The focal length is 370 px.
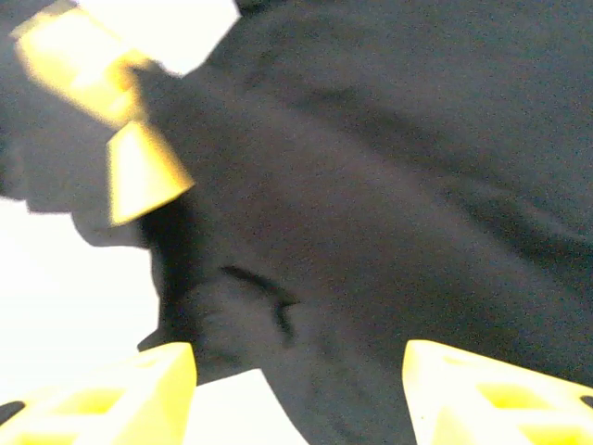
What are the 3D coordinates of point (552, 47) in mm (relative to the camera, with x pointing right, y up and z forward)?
(181, 123, 251)

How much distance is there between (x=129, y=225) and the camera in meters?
0.325

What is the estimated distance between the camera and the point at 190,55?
0.384 meters

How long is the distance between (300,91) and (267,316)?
19.1 cm

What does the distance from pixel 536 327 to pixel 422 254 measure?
0.071 metres

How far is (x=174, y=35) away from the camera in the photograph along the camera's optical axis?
15.94 inches

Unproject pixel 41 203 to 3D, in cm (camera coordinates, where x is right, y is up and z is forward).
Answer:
(-8.5, 0.7, 12.3)

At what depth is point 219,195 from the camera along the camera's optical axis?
0.304 metres

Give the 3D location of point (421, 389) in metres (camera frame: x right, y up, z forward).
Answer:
(0.029, -0.038, 0.082)

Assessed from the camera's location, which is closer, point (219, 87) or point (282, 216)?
point (282, 216)

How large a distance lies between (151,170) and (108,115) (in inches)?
0.82

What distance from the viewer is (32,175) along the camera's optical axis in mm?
116

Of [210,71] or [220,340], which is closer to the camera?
[220,340]

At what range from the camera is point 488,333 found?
0.668ft

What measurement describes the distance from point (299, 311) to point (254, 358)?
4.4 cm

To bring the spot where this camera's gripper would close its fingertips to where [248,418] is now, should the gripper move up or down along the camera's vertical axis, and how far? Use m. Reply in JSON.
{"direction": "down", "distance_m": 0.090}

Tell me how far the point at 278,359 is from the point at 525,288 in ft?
0.508

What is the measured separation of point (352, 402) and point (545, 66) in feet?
0.845

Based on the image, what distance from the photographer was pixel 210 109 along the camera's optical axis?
34.3cm

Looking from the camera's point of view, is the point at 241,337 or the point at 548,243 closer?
the point at 548,243

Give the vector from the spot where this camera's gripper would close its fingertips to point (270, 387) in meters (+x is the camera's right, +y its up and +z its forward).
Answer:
(-0.016, -0.071, 0.142)

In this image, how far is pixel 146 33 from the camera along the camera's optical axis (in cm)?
42.4

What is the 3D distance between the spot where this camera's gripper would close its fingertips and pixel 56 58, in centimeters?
10.8

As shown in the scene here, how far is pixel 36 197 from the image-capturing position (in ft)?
0.396

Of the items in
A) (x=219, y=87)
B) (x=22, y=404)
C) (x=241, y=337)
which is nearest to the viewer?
(x=22, y=404)

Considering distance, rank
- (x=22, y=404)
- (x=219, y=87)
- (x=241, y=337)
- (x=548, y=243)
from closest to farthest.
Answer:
(x=22, y=404) < (x=548, y=243) < (x=241, y=337) < (x=219, y=87)

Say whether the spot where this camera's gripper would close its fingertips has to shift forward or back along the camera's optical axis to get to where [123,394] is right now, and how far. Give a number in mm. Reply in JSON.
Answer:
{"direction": "back", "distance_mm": 26}
